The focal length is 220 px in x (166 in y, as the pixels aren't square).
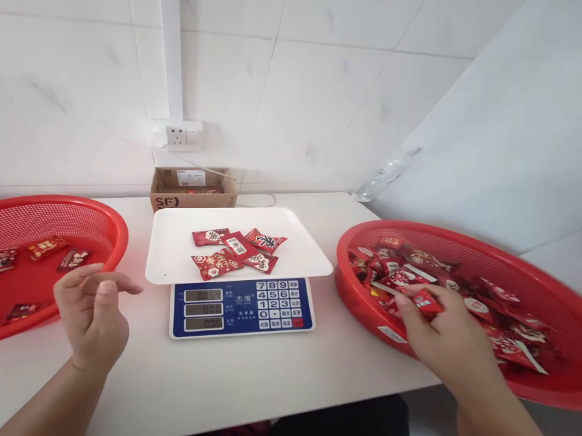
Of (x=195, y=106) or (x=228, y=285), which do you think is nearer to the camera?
(x=228, y=285)

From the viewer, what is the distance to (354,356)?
0.386 metres

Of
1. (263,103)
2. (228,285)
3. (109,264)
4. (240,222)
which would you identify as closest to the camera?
(109,264)

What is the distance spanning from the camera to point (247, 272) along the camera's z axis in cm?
33.1

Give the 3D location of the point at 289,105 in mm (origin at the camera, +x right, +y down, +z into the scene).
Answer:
(-9, -346, 539)

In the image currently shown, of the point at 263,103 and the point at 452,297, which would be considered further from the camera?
the point at 263,103

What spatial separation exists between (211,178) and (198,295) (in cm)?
42.8

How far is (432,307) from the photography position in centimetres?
30.6

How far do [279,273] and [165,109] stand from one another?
0.483 metres

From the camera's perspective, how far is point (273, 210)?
490 millimetres

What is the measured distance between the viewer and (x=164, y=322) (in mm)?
277

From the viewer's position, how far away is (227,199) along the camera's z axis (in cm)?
49.2

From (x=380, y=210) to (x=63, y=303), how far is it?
83.7cm

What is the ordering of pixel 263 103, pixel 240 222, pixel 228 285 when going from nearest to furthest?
pixel 228 285
pixel 240 222
pixel 263 103

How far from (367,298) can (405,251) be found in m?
0.229

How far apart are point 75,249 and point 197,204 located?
0.947 ft

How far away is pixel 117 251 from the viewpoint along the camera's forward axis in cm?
26.7

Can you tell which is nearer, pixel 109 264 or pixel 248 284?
pixel 109 264

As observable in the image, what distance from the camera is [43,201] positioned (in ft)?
0.848

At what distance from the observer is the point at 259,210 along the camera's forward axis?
0.477 m

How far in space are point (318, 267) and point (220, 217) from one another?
21.1 cm

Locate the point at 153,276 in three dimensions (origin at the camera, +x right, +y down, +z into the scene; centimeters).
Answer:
(-19.6, 11.7, 27.3)

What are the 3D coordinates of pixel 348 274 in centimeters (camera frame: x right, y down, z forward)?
(8.0, 11.6, 38.0)
